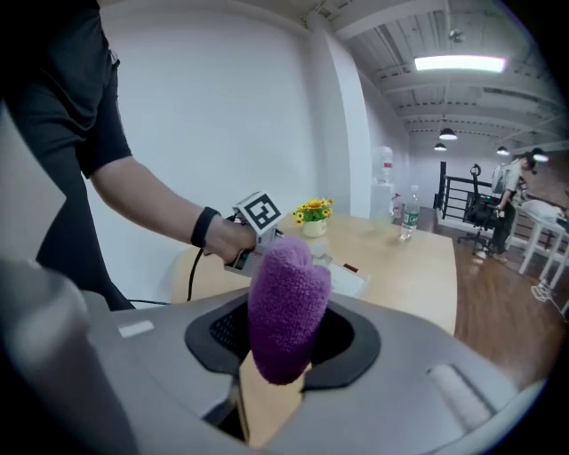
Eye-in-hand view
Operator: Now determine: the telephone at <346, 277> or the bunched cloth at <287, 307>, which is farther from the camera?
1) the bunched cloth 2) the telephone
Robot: 2)
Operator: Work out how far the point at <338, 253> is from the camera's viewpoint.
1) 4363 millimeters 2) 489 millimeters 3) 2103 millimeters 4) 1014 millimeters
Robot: 2)
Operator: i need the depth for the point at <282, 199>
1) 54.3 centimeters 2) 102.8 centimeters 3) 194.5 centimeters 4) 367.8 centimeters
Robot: 2)
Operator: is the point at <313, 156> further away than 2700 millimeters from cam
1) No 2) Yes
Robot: 1)
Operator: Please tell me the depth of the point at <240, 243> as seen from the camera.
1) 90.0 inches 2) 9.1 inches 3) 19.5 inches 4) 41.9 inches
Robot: 2)
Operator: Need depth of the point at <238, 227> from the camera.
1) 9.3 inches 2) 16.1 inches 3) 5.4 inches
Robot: 1)
